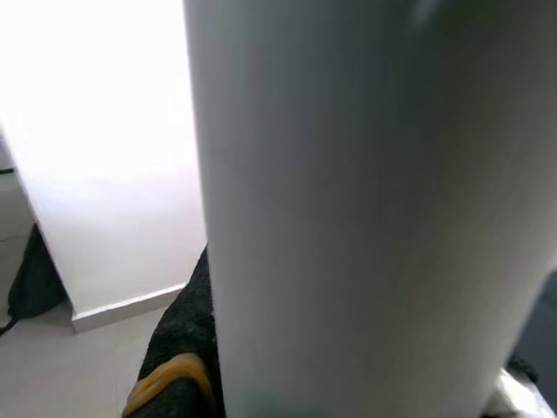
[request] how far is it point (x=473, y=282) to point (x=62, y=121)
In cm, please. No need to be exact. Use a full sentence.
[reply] The estimated distance from point (x=62, y=121) to point (x=473, y=282) is 96 centimeters.
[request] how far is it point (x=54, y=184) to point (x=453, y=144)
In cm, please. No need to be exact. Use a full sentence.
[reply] The estimated distance from point (x=453, y=144) to point (x=54, y=184) is 100 centimeters.
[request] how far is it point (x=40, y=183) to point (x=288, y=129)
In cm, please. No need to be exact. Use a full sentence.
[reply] The estimated distance from point (x=288, y=129) to point (x=40, y=183) is 99 centimeters.
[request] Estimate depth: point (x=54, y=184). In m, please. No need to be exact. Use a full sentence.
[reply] Relative to the camera, point (x=54, y=184) sits at a depth of 0.86 meters.
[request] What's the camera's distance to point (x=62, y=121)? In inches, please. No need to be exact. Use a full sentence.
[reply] Seen from the camera, point (x=62, y=121) lies at a depth of 32 inches.
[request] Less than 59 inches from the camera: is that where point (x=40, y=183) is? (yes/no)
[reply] Yes
